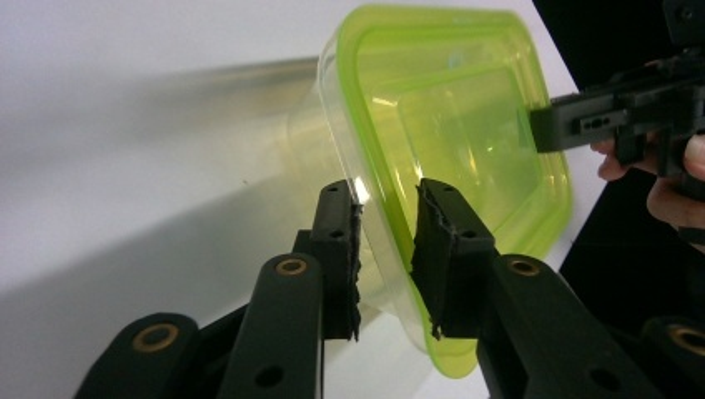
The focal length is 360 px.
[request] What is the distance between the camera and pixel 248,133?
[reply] The camera is 0.140 m from pixel 248,133.
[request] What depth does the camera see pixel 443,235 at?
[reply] I'd estimate 0.081 m.
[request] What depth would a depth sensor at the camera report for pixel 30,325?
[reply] Depth: 0.087 m.
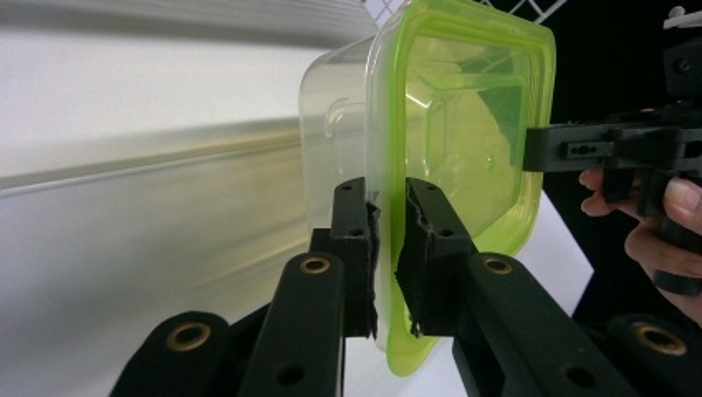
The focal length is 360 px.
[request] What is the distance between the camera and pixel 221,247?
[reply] The camera is 0.192 m from pixel 221,247.
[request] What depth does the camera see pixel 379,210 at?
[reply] I'd estimate 0.097 m.
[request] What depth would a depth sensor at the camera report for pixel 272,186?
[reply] Depth: 0.230 m.
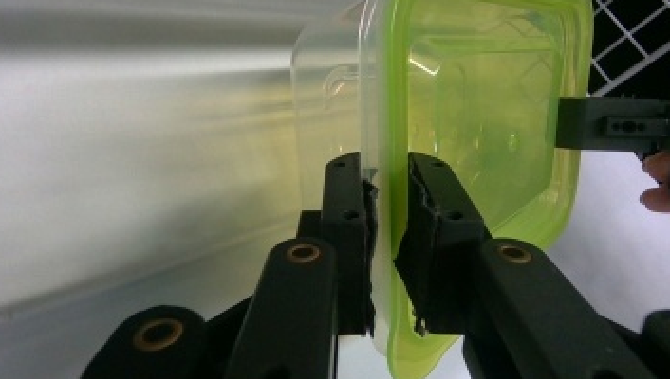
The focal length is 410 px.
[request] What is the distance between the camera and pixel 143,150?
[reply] The camera is 0.136 m from pixel 143,150.
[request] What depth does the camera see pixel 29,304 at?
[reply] I'd estimate 0.107 m.
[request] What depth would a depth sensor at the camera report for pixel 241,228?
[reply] Depth: 0.142 m.
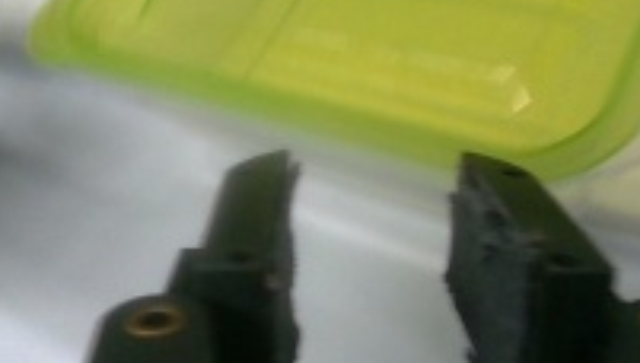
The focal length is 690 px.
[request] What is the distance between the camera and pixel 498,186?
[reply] The camera is 0.096 m from pixel 498,186.
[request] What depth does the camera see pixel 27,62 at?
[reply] I'd estimate 0.286 m.
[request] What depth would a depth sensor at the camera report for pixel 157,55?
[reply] Depth: 0.241 m.
